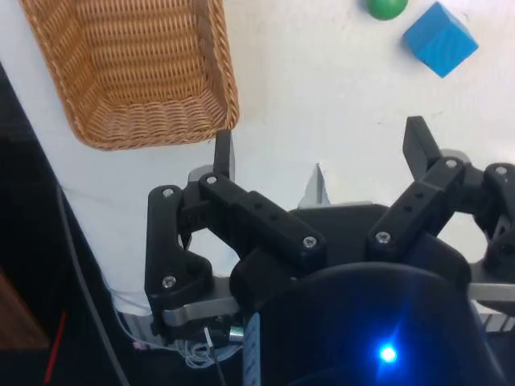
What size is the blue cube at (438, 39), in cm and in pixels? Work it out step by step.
Physical size ≈ 6.7 cm
Opposite edges: (418, 19), (460, 61)
Size in pixels = sqrt((460 - 418)^2 + (61 - 19)^2) = 59 px
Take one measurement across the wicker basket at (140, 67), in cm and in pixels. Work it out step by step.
Physical size ≈ 18.8 cm
Opposite edges: (51, 74), (232, 74)
Size in pixels = 232 - 51 = 181 px
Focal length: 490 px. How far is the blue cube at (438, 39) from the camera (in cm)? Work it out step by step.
Distance from the camera = focal length * physical size / size in pixels = 490 * 6.7 / 59 = 55.6 cm
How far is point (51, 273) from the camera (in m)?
1.208
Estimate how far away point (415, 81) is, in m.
0.607
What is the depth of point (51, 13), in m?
0.489
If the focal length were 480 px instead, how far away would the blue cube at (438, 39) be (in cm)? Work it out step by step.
Distance from the camera = focal length * physical size / size in pixels = 480 * 6.7 / 59 = 54.5 cm
